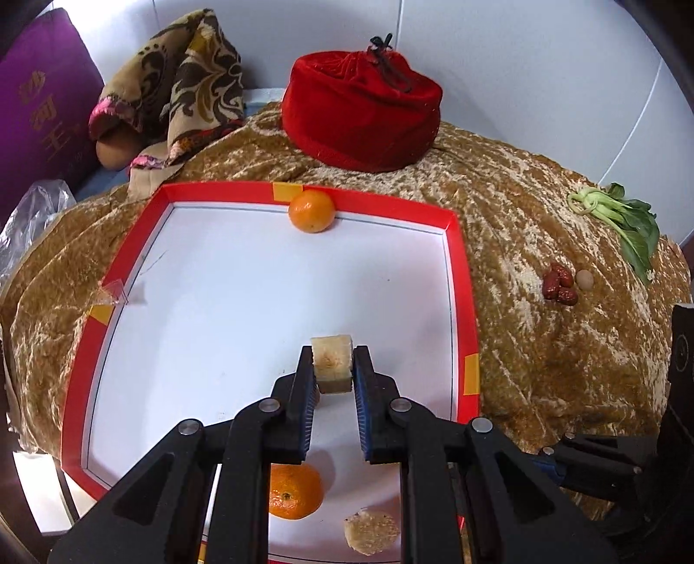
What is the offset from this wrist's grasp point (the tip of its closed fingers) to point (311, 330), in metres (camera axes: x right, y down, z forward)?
(-0.014, -0.006, 0.037)

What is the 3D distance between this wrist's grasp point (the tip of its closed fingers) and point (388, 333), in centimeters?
5.2

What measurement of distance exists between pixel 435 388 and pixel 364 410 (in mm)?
96

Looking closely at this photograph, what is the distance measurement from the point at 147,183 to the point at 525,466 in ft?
1.071

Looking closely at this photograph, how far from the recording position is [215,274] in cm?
18.4

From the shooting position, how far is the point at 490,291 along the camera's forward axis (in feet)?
0.620

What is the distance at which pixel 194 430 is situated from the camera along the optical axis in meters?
0.063

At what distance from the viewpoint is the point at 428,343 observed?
167 millimetres

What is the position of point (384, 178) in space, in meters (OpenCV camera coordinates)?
(0.049, -0.105, 0.242)

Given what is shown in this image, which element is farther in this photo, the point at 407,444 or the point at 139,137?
the point at 139,137

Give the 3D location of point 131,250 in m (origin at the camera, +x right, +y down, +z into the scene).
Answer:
(-0.168, -0.029, 0.173)

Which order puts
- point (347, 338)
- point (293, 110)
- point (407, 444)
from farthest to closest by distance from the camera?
point (293, 110) > point (347, 338) > point (407, 444)

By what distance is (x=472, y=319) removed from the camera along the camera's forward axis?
0.150 metres

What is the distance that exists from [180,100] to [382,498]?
0.375 m

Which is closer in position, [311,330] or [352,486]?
[352,486]

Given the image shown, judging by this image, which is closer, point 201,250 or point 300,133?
point 201,250

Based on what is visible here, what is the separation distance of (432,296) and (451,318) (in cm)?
2.1

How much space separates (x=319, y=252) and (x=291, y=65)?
30.7 centimetres

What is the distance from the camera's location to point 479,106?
26.8 cm

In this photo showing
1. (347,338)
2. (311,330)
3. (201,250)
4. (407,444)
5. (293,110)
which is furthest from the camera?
(293,110)

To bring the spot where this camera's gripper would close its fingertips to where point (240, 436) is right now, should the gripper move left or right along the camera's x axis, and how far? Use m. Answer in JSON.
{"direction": "left", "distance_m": 0.026}

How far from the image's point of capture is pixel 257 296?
0.177 metres

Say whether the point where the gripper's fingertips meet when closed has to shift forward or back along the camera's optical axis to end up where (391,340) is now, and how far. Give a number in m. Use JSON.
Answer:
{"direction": "forward", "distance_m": 0.036}

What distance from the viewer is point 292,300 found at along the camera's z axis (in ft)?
0.580

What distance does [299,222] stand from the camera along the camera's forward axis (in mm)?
189

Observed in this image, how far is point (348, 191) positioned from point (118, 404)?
236mm

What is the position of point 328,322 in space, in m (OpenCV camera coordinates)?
(-0.004, 0.023, 0.171)
